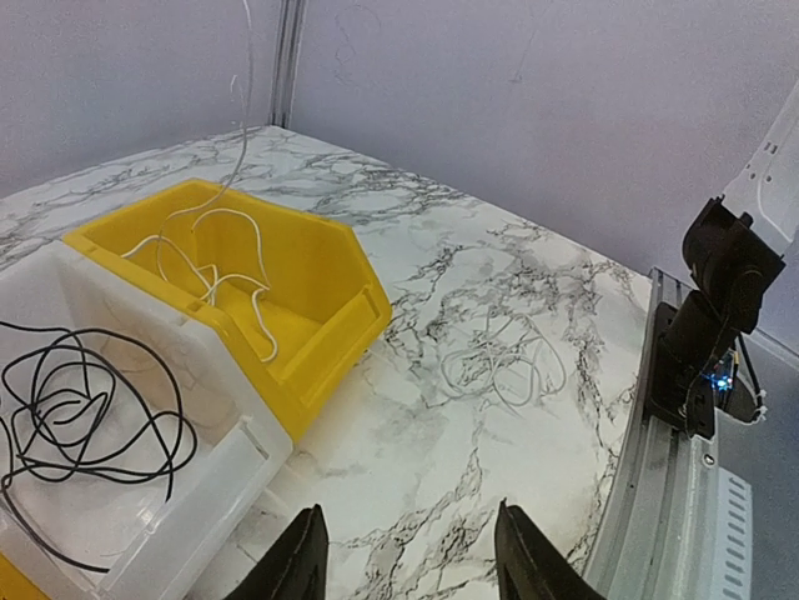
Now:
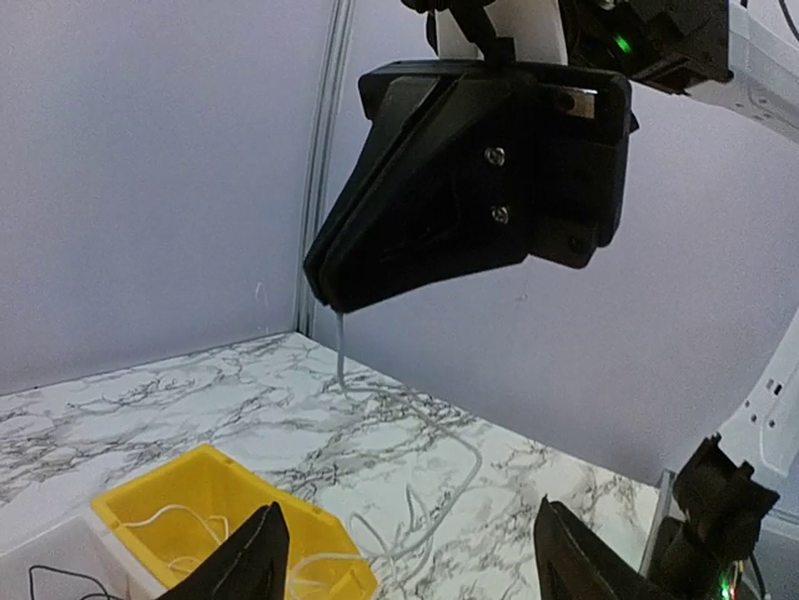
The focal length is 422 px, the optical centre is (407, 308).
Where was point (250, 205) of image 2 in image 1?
out of view
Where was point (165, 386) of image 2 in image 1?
[138, 173]
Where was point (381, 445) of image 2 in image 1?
[372, 208]
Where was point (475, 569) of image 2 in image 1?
[485, 316]
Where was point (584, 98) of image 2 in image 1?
out of view
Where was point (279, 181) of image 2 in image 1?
out of view
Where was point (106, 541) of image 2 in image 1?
[80, 267]
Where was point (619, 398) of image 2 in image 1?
[612, 187]
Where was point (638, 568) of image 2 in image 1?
[642, 342]
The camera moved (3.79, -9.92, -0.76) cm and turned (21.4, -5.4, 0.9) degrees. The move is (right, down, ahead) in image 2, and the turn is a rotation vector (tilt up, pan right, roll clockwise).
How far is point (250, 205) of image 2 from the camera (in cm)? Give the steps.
Same point in image 1: out of view, so can't triangulate
Estimated depth ~ 70.7 cm
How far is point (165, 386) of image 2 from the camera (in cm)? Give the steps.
Same point in image 1: (138, 173)
Lens distortion: too large to triangulate
Estimated depth ~ 53.4 cm
